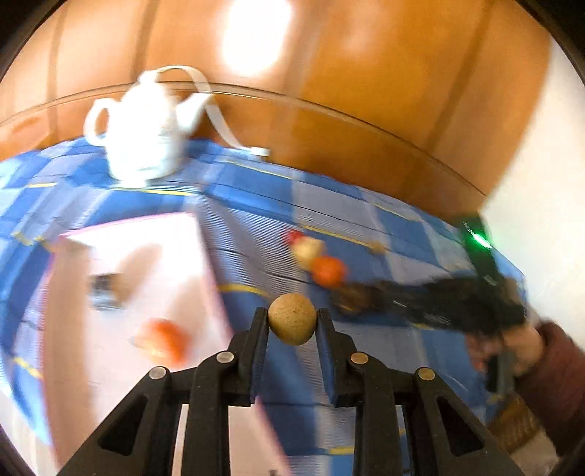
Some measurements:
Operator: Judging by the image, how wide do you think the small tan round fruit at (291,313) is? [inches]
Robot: Approximately 1.0 in.
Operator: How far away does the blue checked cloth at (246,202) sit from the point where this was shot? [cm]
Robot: Approximately 34.8 cm.
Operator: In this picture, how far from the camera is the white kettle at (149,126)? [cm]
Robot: Approximately 25.4 cm.
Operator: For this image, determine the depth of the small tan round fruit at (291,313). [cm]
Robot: Approximately 10.7 cm.
